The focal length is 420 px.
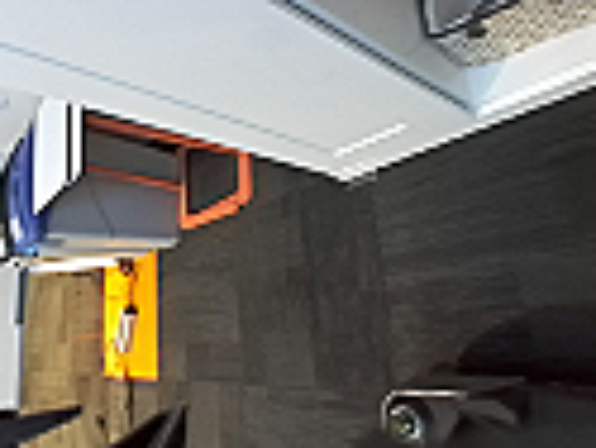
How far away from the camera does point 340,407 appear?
121.7cm

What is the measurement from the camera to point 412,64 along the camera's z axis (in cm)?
79.9

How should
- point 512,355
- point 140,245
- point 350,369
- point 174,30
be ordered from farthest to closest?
point 140,245
point 350,369
point 512,355
point 174,30

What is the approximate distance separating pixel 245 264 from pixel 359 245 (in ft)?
1.752

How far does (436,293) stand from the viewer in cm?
109.3

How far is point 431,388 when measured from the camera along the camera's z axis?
78.4 centimetres

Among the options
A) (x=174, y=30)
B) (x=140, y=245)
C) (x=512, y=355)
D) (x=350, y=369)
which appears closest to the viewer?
(x=174, y=30)

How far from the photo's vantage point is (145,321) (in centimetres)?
204.2

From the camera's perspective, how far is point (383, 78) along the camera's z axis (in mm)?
772

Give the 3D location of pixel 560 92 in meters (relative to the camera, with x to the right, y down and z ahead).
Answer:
(0.519, -0.262, 0.902)

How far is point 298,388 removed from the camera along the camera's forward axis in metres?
1.343

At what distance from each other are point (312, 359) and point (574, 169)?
0.848 m

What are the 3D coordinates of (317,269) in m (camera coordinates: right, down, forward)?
(0.059, 0.147, 1.366)

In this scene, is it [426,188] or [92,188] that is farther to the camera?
[92,188]

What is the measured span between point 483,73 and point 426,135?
167 mm

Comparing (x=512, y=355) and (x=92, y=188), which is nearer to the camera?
(x=512, y=355)

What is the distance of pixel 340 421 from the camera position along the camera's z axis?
1.208 m

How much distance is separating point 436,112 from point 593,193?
35.1 cm

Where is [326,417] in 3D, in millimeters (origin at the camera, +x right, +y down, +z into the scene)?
(82, 572, 1245)

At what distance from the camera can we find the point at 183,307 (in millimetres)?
1909

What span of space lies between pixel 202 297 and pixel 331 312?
2.380 ft

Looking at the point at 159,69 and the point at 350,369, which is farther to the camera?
the point at 350,369

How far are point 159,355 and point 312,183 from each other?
122.4 centimetres
